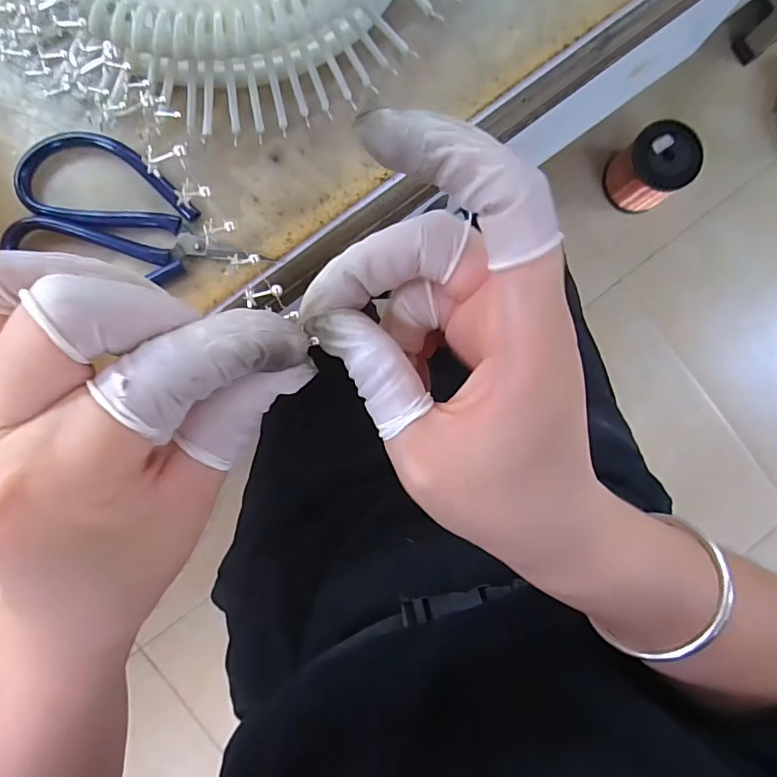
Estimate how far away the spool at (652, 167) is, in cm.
101.0
